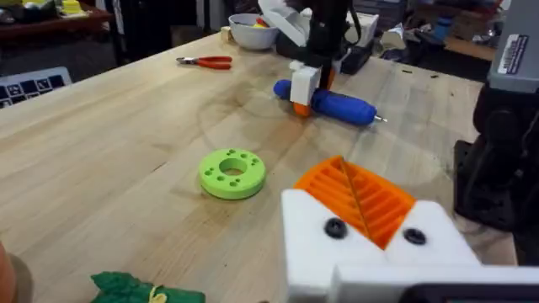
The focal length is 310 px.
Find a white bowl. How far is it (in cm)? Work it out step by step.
Position in the image: (250, 31)
Edges: (231, 31), (276, 31)
Span in the image = 276 - 231 = 45 px
True span ≈ 12.5 cm
Distance from the camera = focal length * true span / span in the image = 310 * 12.5 / 45 = 86.1 cm
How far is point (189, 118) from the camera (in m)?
0.542
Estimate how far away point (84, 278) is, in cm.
29.1
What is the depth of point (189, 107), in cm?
57.3
